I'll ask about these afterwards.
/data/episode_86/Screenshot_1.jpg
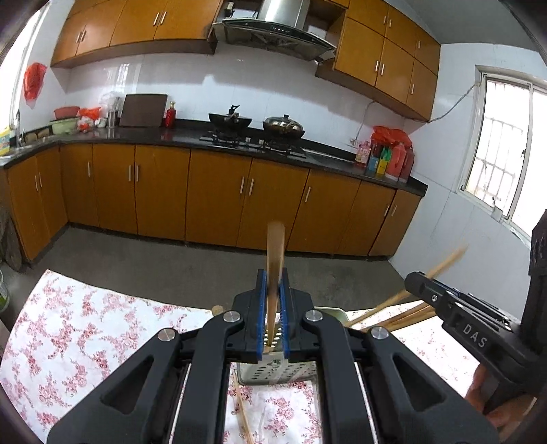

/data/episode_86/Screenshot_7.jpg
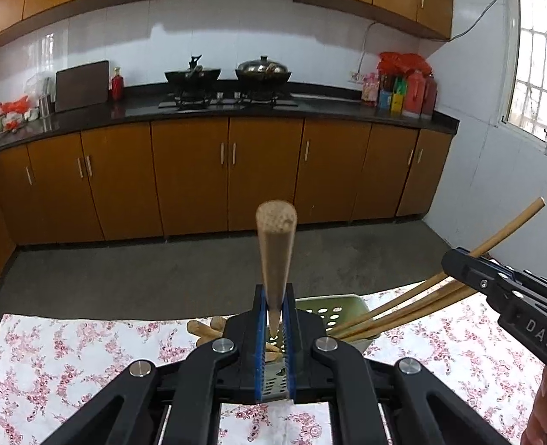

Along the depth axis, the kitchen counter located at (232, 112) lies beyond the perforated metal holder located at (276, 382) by 0.9m.
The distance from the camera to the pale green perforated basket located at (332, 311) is 0.3m.
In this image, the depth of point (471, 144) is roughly 1.4m.
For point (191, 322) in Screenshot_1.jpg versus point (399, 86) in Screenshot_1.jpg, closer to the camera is point (191, 322) in Screenshot_1.jpg.
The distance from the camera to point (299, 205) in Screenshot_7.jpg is 1.6m.
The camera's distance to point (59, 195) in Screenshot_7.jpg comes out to 1.1m.
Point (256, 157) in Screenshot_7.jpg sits 1.3m from the camera.
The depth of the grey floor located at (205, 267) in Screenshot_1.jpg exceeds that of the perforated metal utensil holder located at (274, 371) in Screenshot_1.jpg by 1.1m.
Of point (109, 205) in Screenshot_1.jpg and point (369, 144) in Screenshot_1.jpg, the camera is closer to point (109, 205) in Screenshot_1.jpg.
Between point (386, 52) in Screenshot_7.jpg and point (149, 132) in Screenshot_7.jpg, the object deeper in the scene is point (386, 52) in Screenshot_7.jpg.
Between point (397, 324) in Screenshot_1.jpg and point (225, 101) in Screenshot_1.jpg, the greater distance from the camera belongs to point (225, 101) in Screenshot_1.jpg.
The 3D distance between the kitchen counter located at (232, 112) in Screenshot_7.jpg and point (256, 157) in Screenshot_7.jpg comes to 0.3m.
